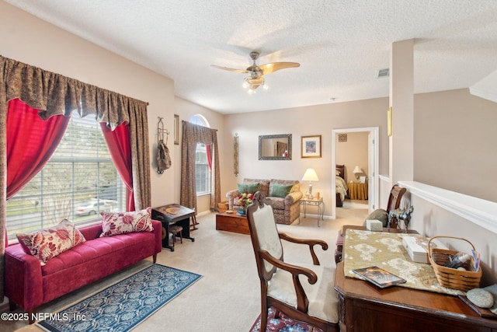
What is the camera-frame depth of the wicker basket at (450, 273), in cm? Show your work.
Edges: (455, 236), (455, 290)
True span across the line of sight ≈ 23.2 cm
Apparent span = 290 − 236 = 54 px
Focal length ≈ 220 px
Depth = focal length × true span ÷ apparent span = 220 × 23.2 ÷ 54 = 94.5 cm
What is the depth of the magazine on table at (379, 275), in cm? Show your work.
Edges: (352, 270), (405, 282)
True span across the line of sight ≈ 26.2 cm
Apparent span = √((405 − 352)² + (282 − 270)²) = 54 px
Depth = focal length × true span ÷ apparent span = 220 × 26.2 ÷ 54 = 106.7 cm
